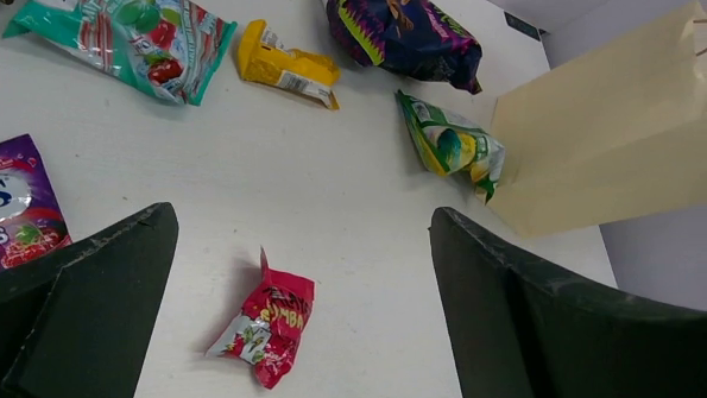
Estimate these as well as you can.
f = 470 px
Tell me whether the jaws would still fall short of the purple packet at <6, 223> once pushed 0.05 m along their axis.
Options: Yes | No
Yes
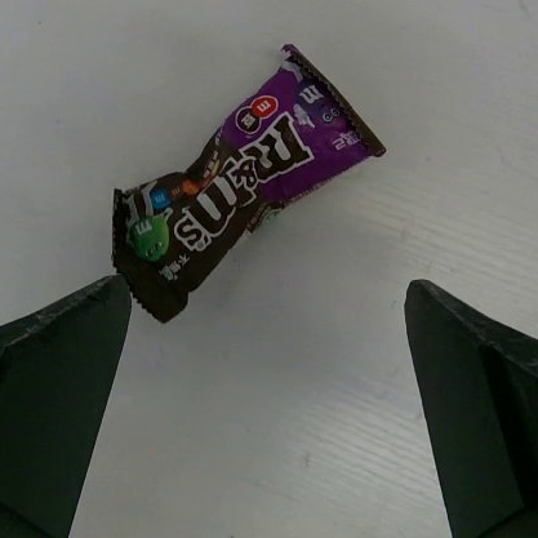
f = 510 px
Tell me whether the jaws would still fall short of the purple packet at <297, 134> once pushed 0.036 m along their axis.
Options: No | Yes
Yes
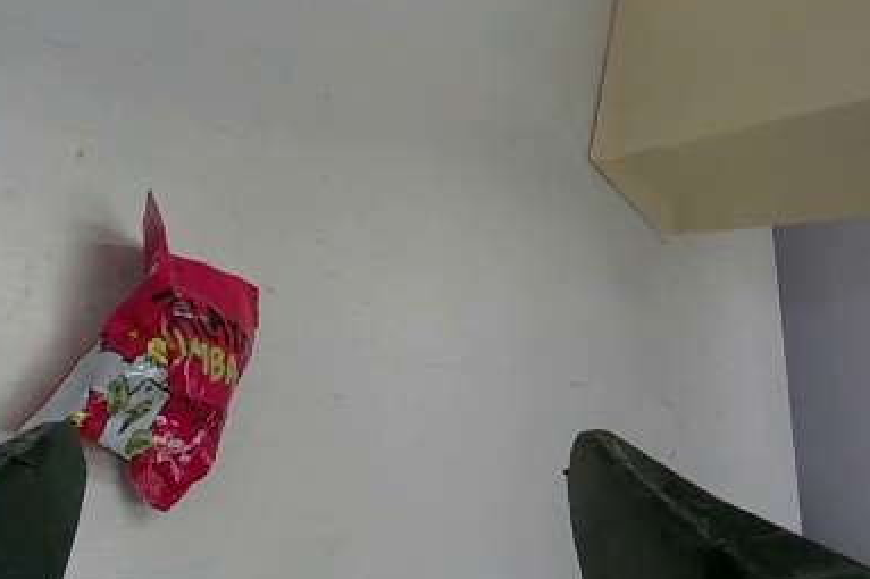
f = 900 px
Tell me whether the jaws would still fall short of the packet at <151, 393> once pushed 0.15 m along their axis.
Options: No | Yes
No
